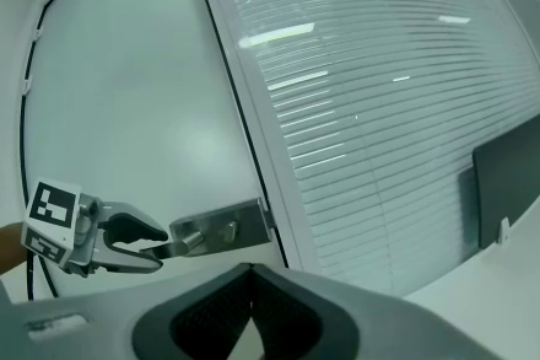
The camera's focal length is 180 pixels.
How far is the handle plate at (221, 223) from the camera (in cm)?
29.1
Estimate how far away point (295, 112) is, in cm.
32.5
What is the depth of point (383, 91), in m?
0.307
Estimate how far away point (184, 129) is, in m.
0.356
